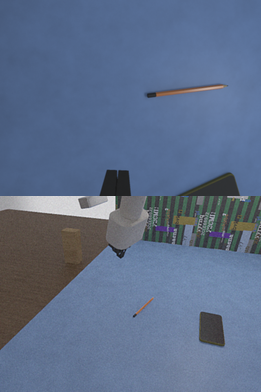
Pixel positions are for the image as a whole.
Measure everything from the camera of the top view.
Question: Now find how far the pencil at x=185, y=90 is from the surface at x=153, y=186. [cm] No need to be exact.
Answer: About 19 cm apart.

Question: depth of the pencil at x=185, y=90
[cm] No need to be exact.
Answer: It's 36 cm away.

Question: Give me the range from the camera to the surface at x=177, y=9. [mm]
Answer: Roughly 332 mm from the viewpoint.

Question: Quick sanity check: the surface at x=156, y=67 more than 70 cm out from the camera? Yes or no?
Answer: no

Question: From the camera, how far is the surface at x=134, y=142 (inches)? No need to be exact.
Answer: Maybe 15 in.

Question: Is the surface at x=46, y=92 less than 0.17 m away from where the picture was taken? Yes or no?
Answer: no

